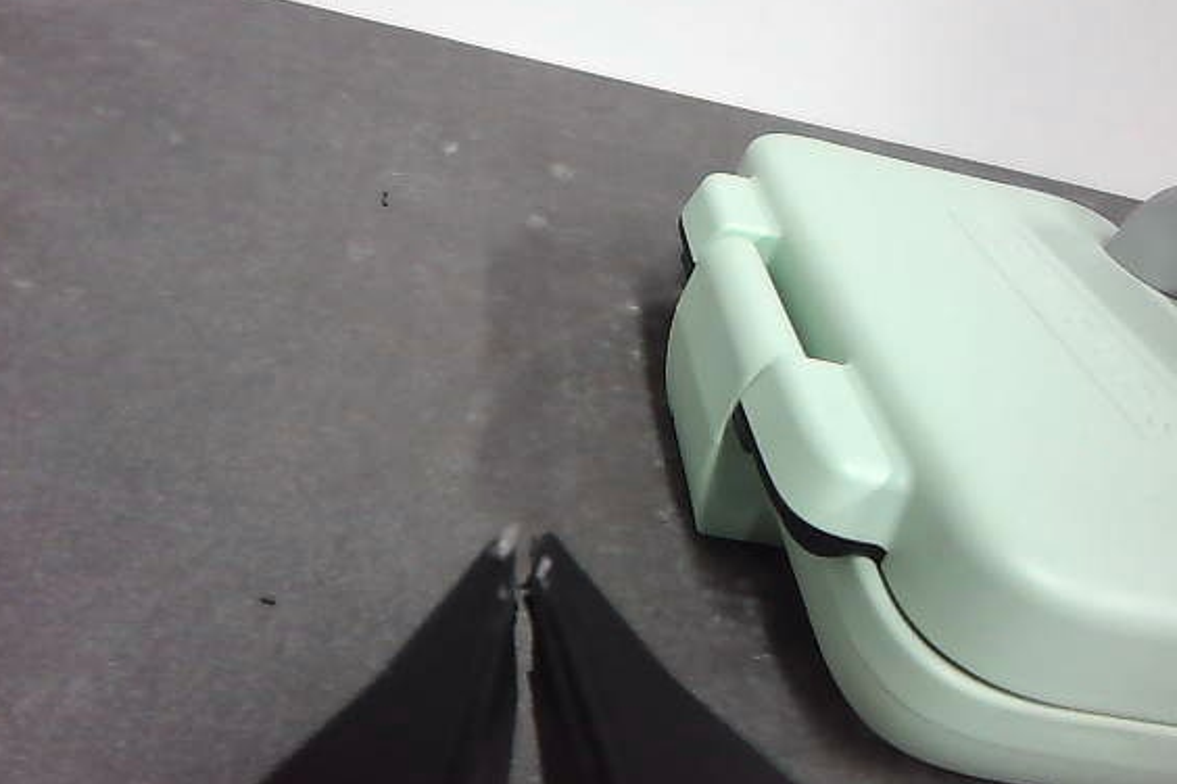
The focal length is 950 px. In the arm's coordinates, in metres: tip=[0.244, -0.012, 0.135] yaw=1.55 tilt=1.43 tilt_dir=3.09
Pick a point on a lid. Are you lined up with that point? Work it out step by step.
Lid: at (1006, 376)
Where the gripper would land if it went straight down: below the picture
Gap right in the picture ≈ 0.137 m
Gap up in the picture ≈ 0.129 m
Picture right, in the arm's axes = (cos(yaw), sin(yaw)) = (cos(1.55), sin(1.55)) = (0.021, 1.000)
Picture up, in the arm's axes = (-sin(yaw), cos(yaw)) = (-1.000, 0.021)
Move = gap right × picture right + gap up × picture up = 0.137 × (0.021, 1.000) + 0.129 × (-1.000, 0.021) = (-0.126, 0.140) m
New position = tip + move = (0.244, -0.012) + (-0.126, 0.140) = (0.118, 0.128) m
Length of the move = √((-0.126)² + 0.140²) = 0.188 m
Lined up (within 0.02 m)? 0.188 ≥ 0.02, so no
